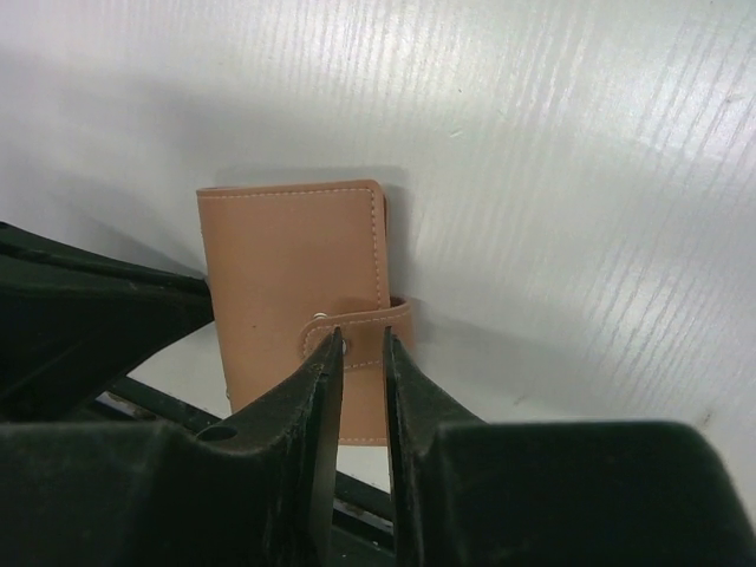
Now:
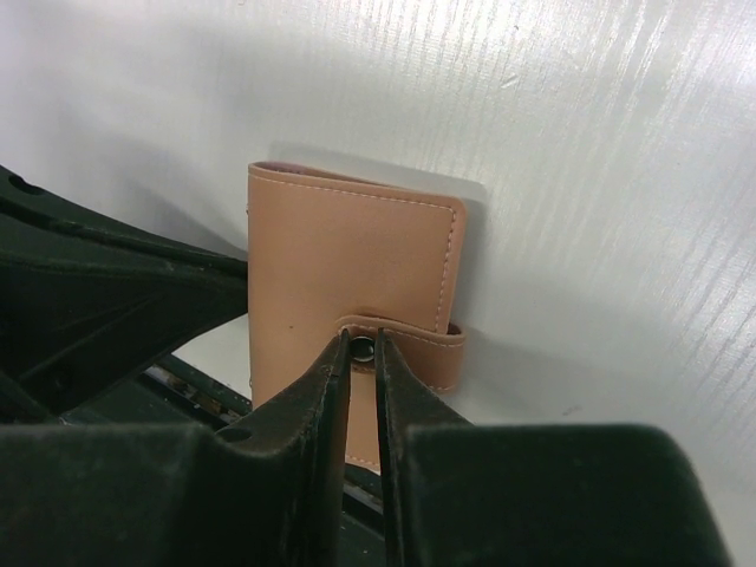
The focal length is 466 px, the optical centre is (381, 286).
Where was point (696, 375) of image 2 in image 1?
[614, 359]
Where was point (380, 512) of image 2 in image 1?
[359, 517]
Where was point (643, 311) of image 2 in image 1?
[571, 311]
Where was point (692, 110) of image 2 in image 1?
[594, 155]
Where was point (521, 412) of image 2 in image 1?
[480, 406]
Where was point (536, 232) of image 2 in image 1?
[484, 252]
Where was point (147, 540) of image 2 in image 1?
on the gripper
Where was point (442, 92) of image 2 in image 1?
[401, 140]
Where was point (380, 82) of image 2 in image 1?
[348, 131]
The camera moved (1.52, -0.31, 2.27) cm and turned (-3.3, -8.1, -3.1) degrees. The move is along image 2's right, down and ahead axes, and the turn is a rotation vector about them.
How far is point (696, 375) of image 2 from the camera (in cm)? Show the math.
In image 1: (614, 359)
Lens distortion: small
Corrected for the turn = (614, 359) rotated by (3.3, 8.1, 3.1) degrees = (697, 352)
Parallax in y = 352 - 375 = -23 px
Pixels from centre = 352 - 286 = 66 px
Depth = (focal length * move down - pixels from centre * move ahead) / parallax = (466 * (-0.31) - 66 * 2.27) / (-23) = (-144.46 - 149.82) / (-23) = -294.28 / (-23) = 12.8 cm
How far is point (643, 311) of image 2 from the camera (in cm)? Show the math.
In image 1: (571, 311)
Lens distortion: small
Corrected for the turn = (571, 311) rotated by (3.3, 8.1, 3.1) degrees = (652, 298)
Parallax in y = 298 - 311 = -13 px
Pixels from centre = 298 - 286 = 12 px
Depth = (focal length * move down - pixels from centre * move ahead) / parallax = (466 * (-0.31) - 12 * 2.27) / (-13) = (-144.46 - 27.24) / (-13) = -171.7 / (-13) = 13.2 cm
